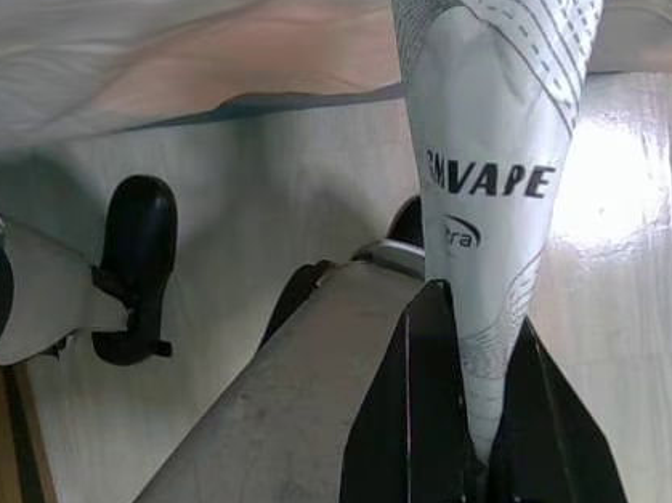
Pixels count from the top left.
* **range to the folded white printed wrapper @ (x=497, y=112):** 6.2 centimetres.
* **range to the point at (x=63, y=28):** 27.8 centimetres.
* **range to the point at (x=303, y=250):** 66.4 centimetres.
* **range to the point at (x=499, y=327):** 7.0 centimetres.
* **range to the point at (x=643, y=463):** 66.6 centimetres.
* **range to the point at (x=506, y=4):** 6.1 centimetres.
